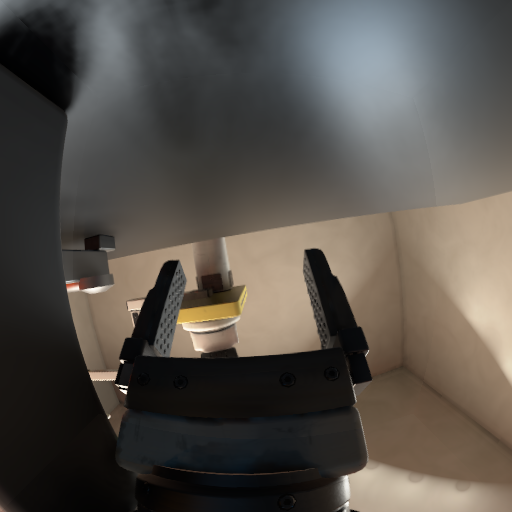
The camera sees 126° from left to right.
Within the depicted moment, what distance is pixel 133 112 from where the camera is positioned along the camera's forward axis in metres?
0.07

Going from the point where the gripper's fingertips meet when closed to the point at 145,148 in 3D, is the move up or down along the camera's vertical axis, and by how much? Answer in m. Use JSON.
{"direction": "up", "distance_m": 0.057}

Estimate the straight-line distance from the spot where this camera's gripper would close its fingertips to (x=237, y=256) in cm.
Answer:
235.7

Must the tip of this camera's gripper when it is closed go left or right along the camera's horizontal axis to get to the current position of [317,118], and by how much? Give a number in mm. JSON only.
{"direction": "right", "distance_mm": 37}

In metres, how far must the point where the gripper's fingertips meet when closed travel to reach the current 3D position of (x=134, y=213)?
0.14

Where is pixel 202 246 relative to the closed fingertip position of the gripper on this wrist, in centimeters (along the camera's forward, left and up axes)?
(47.3, 13.3, 3.0)

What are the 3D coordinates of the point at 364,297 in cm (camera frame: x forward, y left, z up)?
(246.0, -125.0, -47.8)

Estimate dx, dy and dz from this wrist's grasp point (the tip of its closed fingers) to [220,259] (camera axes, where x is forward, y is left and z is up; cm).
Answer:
(47.7, 8.5, -0.4)

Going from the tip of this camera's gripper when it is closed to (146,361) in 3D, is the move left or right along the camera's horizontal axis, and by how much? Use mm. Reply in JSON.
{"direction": "left", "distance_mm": 28}

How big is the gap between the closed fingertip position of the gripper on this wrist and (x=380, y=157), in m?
0.13

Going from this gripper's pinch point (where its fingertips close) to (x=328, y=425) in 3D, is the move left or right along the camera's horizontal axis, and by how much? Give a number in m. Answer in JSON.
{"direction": "right", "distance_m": 0.026}

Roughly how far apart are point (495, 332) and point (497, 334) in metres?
0.03

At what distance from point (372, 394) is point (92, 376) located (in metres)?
2.70

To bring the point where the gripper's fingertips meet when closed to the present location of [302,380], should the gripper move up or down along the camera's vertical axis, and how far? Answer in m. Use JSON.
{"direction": "down", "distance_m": 0.030}

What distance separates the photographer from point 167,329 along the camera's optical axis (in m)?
0.10

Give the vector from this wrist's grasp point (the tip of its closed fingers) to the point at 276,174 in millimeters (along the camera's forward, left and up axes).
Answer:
(41, -23, 68)

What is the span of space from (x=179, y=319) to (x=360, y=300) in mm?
2462

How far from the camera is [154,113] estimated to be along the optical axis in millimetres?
71

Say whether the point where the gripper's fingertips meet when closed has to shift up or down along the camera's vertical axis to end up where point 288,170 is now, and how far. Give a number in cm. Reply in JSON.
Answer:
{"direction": "up", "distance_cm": 6.9}

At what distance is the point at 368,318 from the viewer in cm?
246.0
